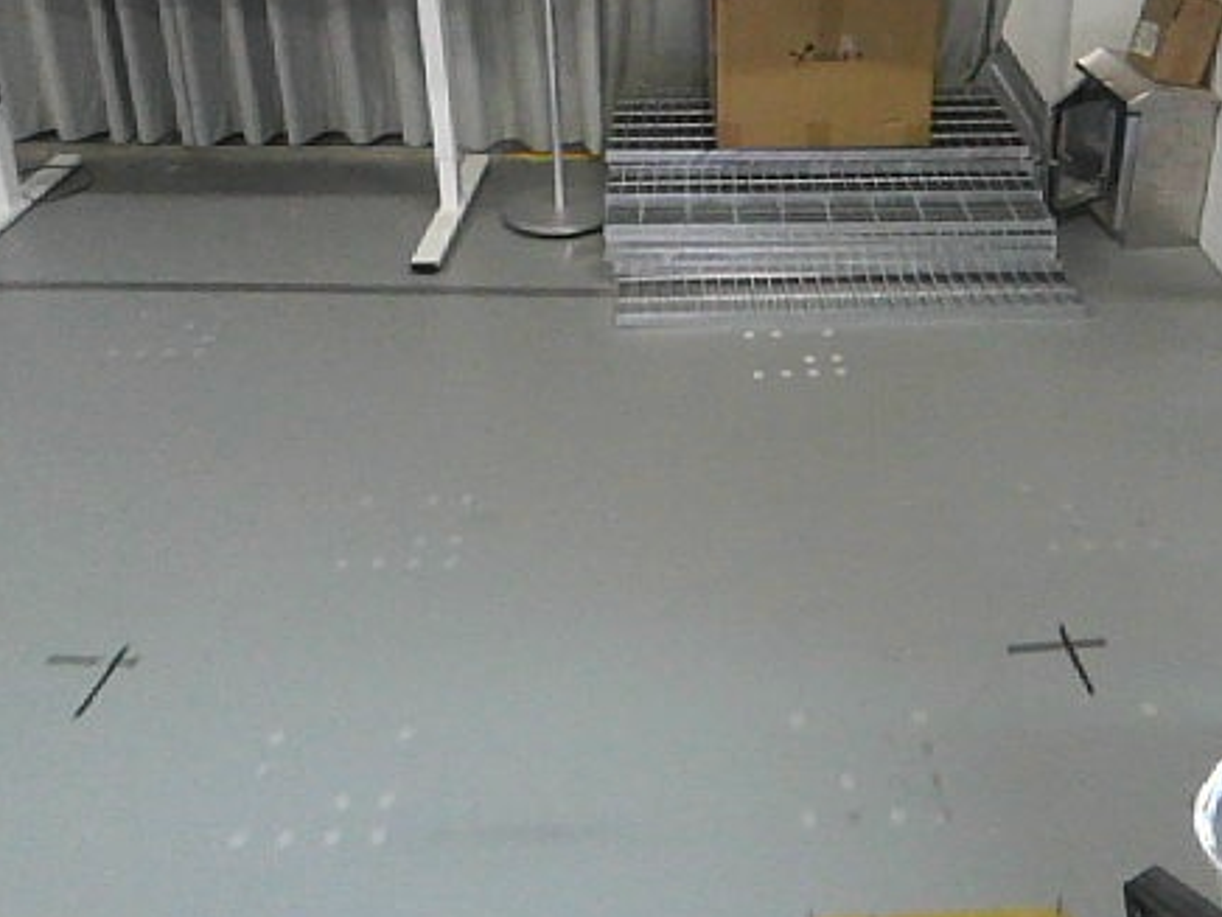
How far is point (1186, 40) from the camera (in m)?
3.08
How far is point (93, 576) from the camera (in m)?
2.11
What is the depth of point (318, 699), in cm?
185.7
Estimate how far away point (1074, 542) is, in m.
2.18
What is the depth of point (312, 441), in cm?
247.6
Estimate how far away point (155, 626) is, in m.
2.06
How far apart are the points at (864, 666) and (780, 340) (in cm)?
98.7
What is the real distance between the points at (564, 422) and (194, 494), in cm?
63.2
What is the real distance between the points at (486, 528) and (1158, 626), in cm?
103.6
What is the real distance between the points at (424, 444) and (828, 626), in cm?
82.9
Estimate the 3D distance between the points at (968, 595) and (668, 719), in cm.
49.4
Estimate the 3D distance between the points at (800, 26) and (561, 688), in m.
1.66
